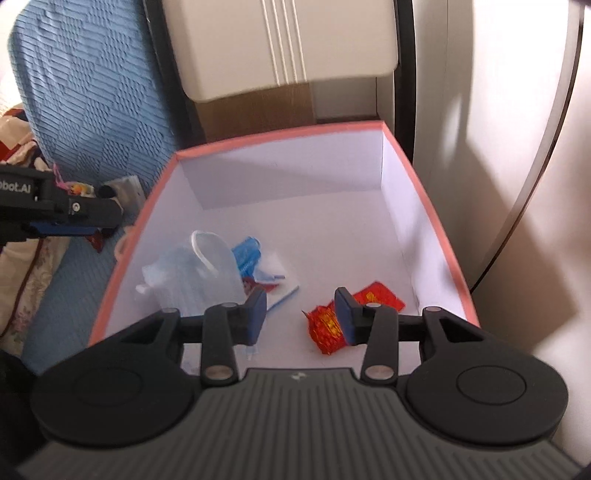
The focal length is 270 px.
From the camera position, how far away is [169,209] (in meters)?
0.338

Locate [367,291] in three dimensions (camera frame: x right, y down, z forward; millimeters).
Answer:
(76, 75, 298)

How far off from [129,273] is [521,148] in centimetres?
47.6

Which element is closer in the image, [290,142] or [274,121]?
[290,142]

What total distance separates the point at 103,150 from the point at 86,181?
0.376 ft

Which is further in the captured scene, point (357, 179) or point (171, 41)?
point (357, 179)

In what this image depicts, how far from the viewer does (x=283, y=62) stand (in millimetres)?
311

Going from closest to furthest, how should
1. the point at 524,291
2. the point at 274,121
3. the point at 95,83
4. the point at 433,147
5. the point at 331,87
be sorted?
the point at 524,291
the point at 95,83
the point at 433,147
the point at 274,121
the point at 331,87

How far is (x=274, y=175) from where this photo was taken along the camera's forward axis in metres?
0.408

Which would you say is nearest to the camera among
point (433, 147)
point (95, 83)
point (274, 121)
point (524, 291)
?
point (524, 291)

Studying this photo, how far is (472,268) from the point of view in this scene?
0.401 metres

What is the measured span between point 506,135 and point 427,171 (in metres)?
0.373

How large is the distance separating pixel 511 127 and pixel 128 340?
0.417 m

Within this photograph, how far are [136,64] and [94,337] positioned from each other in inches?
13.80

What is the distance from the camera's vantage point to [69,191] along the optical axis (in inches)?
16.37

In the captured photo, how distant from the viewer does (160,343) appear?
2.51 inches

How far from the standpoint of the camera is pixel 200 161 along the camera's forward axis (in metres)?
0.377

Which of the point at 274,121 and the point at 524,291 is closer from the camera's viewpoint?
the point at 524,291

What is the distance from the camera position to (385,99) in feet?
3.653

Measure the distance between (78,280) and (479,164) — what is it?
740 mm

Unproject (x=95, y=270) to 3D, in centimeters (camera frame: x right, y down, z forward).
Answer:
(-38.0, 8.3, 39.3)

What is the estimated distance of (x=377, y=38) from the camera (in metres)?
0.287

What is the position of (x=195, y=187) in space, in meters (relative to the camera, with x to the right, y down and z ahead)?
(-0.168, -0.061, 0.410)
